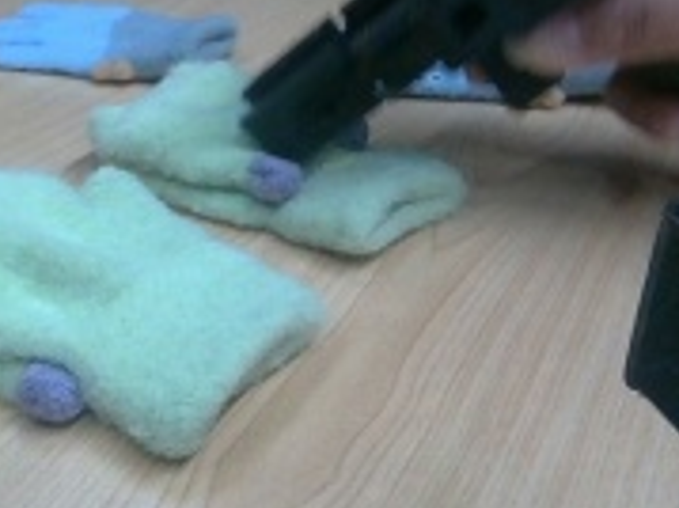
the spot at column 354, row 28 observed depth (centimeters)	27
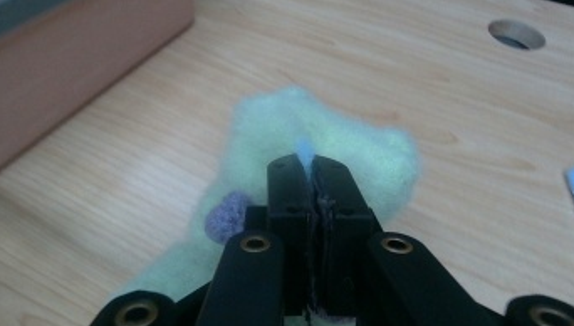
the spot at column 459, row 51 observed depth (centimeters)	32
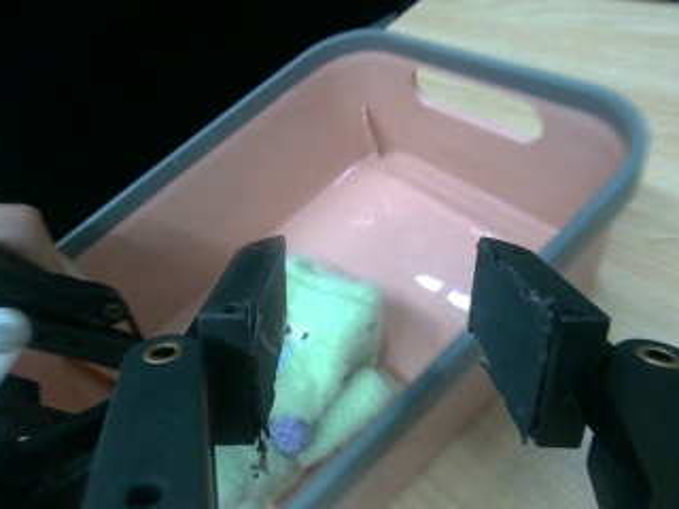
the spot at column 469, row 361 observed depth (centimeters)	14
